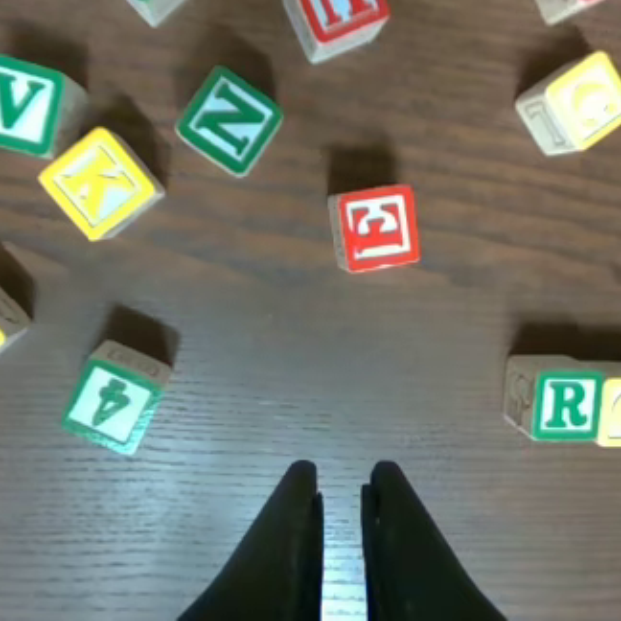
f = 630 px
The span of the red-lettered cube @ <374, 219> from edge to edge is 3 cm.
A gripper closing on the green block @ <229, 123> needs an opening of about 3 cm.
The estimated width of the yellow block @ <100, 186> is 3 cm.
